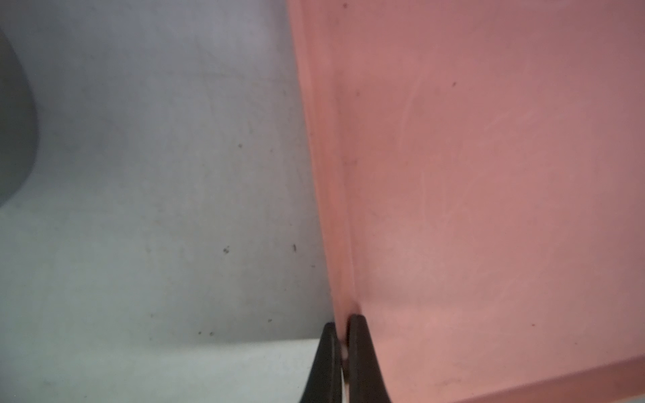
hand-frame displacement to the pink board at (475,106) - 0.048 m right, then 0.080 m up, then 0.015 m forward
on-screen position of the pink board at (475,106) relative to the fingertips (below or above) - above
